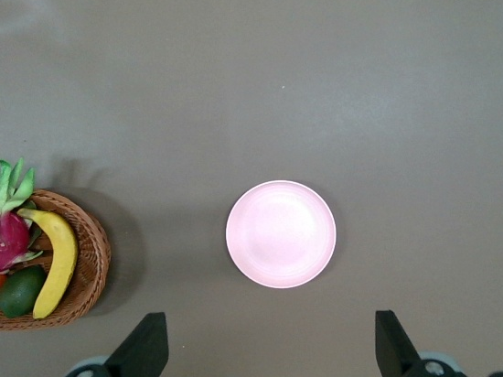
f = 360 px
Question: To move the banana away from the middle of the image, do I slide it right or left?
(1) right (2) left
Answer: 2

Question: Which side of the wicker basket located at (x=88, y=281) would you tap to send it toward the middle of the picture, right or left?
(1) right (2) left
Answer: 2

